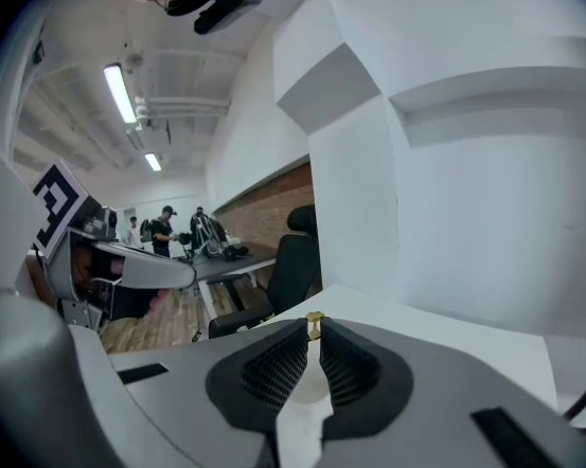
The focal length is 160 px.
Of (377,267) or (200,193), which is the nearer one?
(377,267)

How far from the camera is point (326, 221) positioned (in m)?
0.681

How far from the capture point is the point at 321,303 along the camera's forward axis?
548 millimetres

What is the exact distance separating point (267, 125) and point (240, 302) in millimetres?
1312

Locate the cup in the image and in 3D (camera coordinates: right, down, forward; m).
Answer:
(308, 384), at (0.023, 0.309, 0.253)

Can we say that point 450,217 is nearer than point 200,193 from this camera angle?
Yes

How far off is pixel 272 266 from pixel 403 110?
1.745 meters

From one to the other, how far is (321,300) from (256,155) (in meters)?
1.249

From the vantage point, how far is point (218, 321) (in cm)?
53.2

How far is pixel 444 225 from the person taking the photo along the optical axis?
1.372 ft

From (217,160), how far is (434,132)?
10.297 feet

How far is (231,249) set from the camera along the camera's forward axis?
142.1 centimetres

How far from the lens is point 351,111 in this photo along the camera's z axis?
0.470 meters

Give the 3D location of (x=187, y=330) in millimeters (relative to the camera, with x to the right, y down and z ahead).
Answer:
(-1233, 1081, 1516)

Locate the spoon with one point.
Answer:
[314, 326]

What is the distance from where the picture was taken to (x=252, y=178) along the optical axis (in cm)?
143.8

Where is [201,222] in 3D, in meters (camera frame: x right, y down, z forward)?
(-0.852, -0.105, 1.422)

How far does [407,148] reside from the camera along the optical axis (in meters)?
0.443

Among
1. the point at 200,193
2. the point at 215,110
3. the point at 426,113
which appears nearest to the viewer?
the point at 426,113
